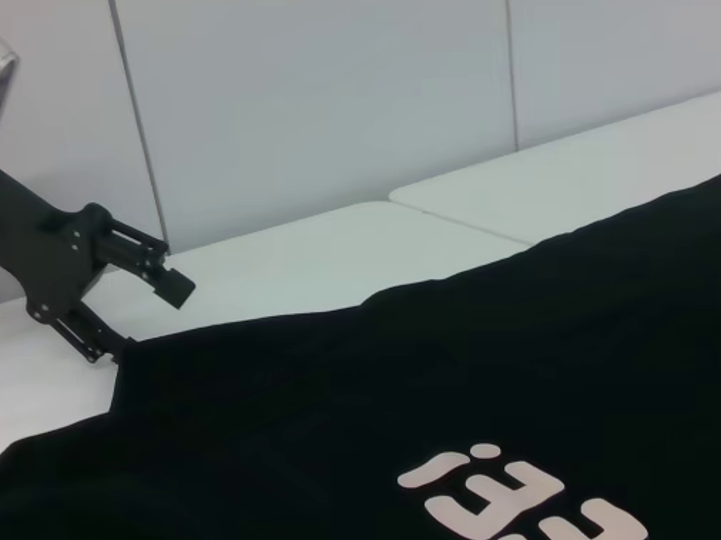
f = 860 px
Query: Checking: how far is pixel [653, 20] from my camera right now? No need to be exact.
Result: 98 centimetres
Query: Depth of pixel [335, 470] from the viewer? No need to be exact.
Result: 40 centimetres
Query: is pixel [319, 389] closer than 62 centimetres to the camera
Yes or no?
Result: yes
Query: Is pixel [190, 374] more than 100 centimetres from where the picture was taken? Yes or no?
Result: no
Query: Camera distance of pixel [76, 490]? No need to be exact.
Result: 40 centimetres
